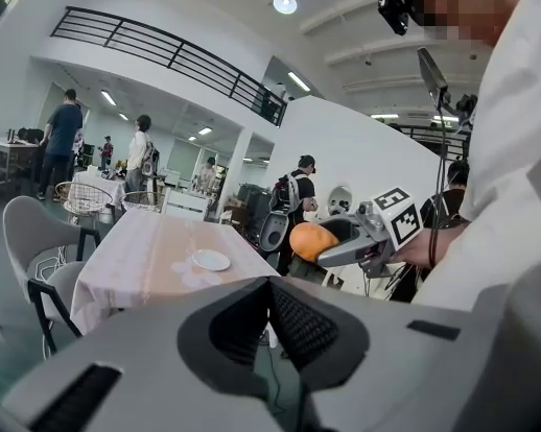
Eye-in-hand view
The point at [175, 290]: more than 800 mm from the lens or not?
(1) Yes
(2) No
2

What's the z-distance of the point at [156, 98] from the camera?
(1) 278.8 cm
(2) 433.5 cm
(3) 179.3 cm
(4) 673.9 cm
1

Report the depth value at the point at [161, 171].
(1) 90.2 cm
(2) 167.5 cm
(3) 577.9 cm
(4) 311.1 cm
3

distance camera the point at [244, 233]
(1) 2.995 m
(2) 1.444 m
1

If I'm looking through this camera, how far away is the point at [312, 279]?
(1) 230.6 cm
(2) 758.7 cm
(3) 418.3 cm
1

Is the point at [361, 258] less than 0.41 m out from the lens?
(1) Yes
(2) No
1

